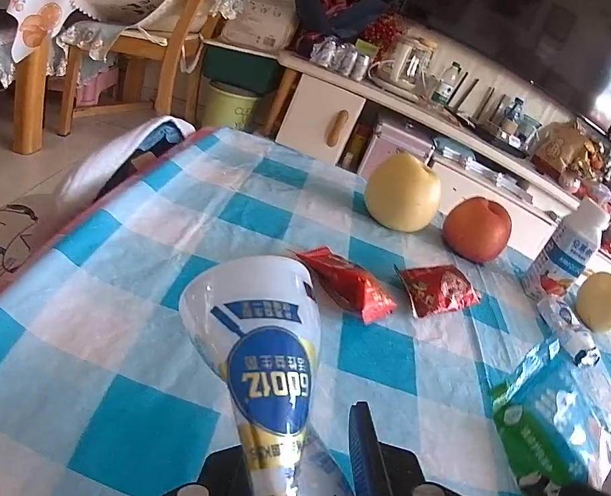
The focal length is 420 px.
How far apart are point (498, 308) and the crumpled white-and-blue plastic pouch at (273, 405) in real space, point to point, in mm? 356 millimetres
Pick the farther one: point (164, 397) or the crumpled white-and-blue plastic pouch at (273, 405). Point (164, 397)
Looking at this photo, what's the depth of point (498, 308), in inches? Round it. 15 inches
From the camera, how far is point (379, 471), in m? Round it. 0.08 metres
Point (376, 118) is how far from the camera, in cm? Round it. 149 centimetres
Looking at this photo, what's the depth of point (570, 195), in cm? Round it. 141 centimetres
